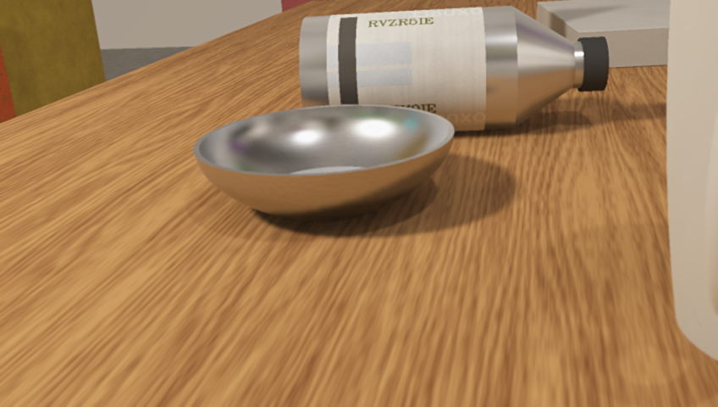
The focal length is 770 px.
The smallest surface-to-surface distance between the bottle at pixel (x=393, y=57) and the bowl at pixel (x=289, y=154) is 2.5 cm.
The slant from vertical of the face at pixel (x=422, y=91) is 7 degrees.
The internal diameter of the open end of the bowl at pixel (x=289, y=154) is 10.9 cm.
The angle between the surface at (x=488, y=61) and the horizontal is 71 degrees.
